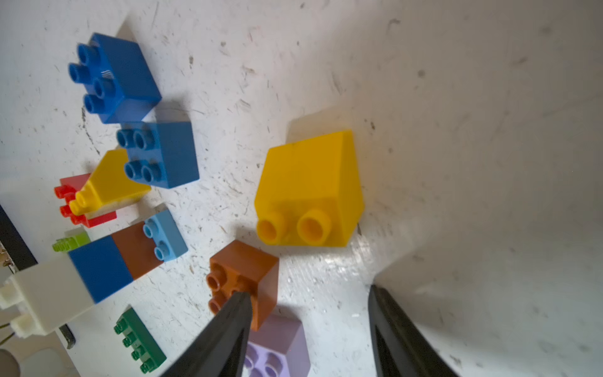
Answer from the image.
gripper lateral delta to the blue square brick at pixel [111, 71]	10 cm left
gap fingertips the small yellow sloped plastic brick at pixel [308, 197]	5 cm
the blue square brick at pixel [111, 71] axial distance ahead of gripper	6 cm
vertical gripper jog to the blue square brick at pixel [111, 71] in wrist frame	9 cm up
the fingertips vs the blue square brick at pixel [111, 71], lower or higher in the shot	lower
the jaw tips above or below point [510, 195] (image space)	below
